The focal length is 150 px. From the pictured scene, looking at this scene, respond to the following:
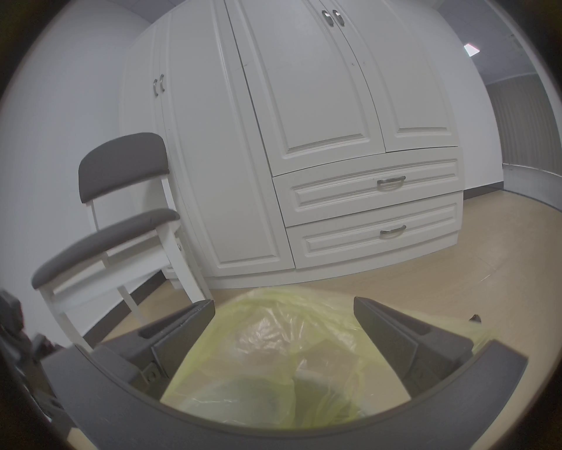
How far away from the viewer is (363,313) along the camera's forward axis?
78 millimetres

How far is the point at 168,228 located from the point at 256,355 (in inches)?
15.91

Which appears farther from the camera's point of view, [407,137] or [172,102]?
[172,102]

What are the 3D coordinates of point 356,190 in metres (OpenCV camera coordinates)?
(0.251, -0.116, 0.469)

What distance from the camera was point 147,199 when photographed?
23.93 inches

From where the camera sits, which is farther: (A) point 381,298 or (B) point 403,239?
(B) point 403,239

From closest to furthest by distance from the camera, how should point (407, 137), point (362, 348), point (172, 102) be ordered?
point (362, 348) → point (407, 137) → point (172, 102)

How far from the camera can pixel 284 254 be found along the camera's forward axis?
1.928 ft

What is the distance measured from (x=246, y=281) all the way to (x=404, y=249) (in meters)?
0.700

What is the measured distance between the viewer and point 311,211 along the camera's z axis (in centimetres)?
51.6

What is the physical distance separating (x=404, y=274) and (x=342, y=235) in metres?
0.302

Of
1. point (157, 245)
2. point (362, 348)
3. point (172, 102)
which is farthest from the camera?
point (172, 102)

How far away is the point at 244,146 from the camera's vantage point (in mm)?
480

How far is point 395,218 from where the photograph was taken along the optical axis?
0.477 metres

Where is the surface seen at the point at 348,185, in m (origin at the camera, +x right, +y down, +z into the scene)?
(0.222, -0.132, 0.468)

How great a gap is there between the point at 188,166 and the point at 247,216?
0.316m

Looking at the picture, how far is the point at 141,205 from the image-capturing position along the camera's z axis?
2.059 feet

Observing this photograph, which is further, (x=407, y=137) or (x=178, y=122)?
(x=178, y=122)

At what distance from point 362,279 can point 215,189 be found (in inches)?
26.24

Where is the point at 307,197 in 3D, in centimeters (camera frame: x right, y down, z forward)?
(9.1, -9.6, 50.2)

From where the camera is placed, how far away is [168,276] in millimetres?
755

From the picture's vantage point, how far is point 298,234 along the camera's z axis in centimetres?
55.3

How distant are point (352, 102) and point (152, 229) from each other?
0.626 m
